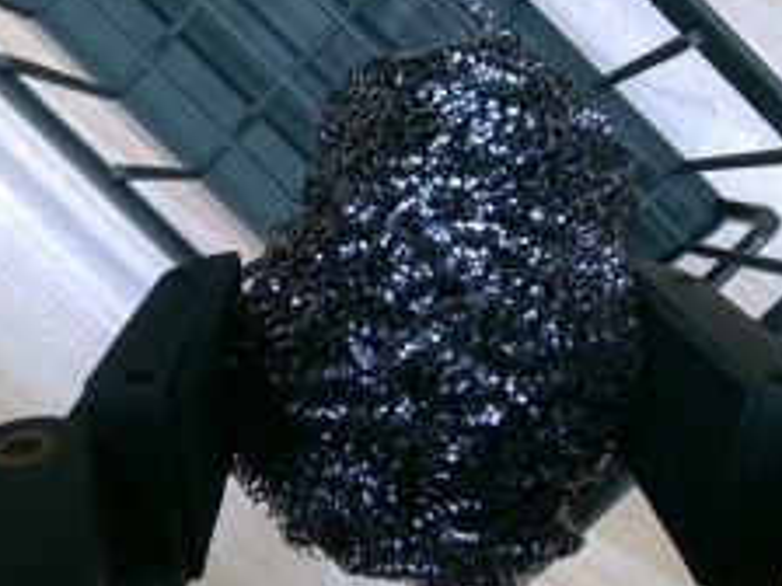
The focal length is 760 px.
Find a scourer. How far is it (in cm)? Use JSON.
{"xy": [438, 350], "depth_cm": 7.7}
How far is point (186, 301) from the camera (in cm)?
9.0
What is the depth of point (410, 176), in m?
0.082
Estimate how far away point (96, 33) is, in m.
0.209
